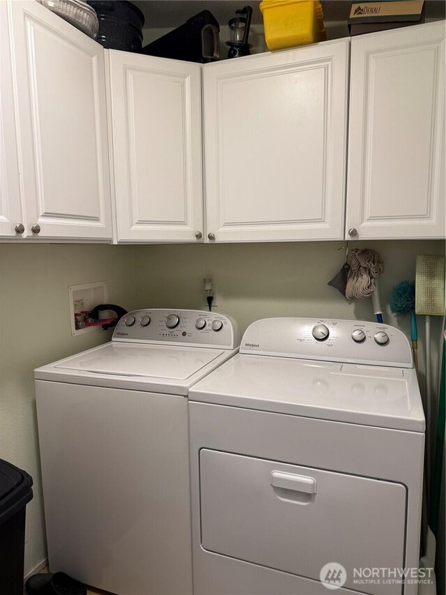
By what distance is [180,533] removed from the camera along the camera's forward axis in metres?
1.39

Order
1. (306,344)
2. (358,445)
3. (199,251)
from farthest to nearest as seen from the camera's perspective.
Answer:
(199,251) > (306,344) > (358,445)

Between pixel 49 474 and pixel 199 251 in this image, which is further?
pixel 199 251

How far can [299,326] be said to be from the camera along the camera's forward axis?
1719 millimetres

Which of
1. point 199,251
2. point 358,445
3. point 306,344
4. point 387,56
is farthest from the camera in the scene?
point 199,251

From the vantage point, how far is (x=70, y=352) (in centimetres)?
181

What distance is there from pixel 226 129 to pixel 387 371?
112cm

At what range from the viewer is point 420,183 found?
139 centimetres

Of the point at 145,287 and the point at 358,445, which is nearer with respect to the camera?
the point at 358,445

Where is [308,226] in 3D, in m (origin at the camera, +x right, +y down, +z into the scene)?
(0.33, -0.27, 1.56)

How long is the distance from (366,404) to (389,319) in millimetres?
725

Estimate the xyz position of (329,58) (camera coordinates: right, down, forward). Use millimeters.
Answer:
(379, -847, 1446)

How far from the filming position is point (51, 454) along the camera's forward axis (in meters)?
1.56

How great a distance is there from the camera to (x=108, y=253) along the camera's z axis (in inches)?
80.9

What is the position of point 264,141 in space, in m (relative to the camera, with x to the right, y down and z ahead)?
(0.16, -0.60, 1.57)

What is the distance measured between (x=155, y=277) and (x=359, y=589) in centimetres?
161

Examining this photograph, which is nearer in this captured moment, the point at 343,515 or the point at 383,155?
the point at 343,515

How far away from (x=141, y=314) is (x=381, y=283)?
3.67ft

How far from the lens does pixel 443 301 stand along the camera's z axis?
162cm

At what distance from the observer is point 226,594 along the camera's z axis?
4.46ft

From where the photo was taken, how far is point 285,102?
1.52 metres

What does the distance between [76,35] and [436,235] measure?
1.39 meters

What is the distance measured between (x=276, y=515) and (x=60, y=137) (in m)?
1.37
